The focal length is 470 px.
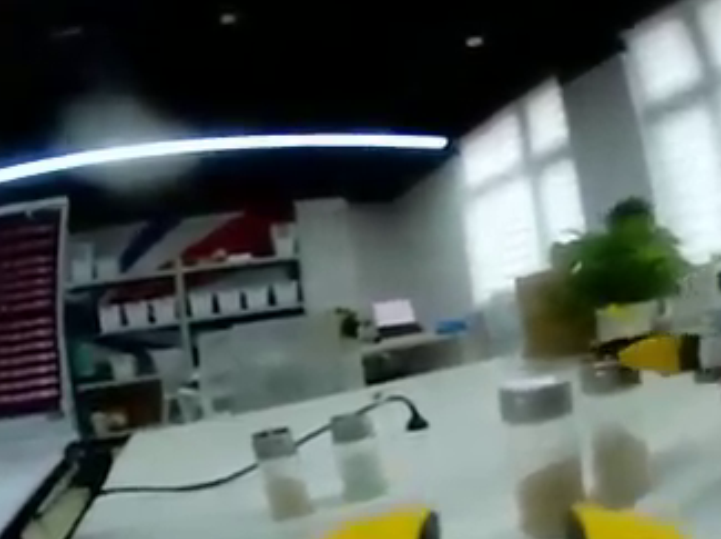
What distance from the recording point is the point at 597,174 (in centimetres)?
296.6

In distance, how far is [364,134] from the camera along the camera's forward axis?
4055mm

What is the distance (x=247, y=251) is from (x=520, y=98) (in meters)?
3.377

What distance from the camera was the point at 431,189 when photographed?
5343mm

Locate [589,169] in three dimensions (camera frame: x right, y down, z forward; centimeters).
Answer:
(162.7, -76.7, 304.9)

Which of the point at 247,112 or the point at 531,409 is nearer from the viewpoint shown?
the point at 531,409

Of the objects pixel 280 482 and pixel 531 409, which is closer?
pixel 531 409

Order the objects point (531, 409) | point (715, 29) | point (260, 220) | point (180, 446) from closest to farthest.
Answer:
point (531, 409), point (180, 446), point (715, 29), point (260, 220)

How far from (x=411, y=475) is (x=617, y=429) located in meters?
0.266

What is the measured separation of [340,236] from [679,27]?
4.285 metres

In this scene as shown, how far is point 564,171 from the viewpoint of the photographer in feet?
10.798

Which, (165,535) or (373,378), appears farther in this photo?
(373,378)

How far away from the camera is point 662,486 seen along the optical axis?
30.4 cm

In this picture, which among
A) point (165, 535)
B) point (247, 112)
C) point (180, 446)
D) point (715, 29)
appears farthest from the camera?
point (247, 112)

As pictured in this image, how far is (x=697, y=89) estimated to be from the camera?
2102 mm

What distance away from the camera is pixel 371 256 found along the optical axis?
223.62 inches

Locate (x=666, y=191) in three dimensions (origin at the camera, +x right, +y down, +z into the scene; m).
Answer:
(1.867, -0.533, 2.415)

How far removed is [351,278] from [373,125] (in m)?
1.892

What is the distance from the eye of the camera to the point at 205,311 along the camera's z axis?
4.968 m

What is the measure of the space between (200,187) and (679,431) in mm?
5447

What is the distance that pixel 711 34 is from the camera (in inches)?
76.26

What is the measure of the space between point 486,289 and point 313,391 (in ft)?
9.986

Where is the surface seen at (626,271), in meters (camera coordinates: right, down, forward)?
(0.647, -0.002, 1.004)
